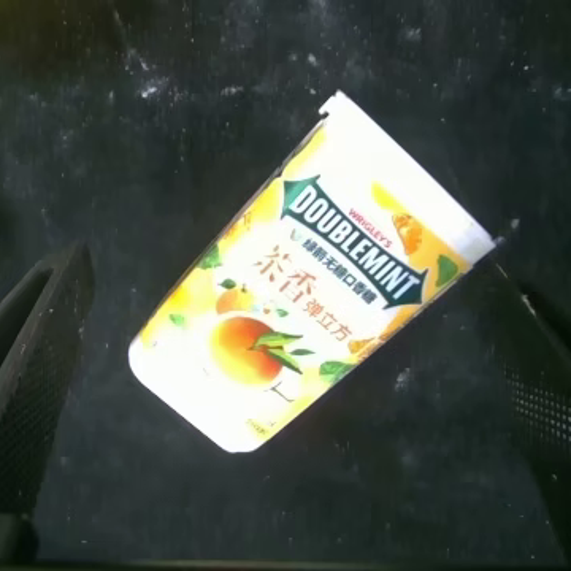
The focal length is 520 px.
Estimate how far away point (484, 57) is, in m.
0.120
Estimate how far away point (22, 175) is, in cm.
15.4
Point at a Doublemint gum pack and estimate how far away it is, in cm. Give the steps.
Pixel: (302, 294)
Endpoints: (178, 412), (419, 165)
Apparent size = √((419 - 178)² + (412 - 165)²) = 345 px
Real size ≈ 7.9 cm
Distance = focal length × real size / apparent size = 520 × 7.9 / 345 = 11.9 cm
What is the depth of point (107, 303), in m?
0.165
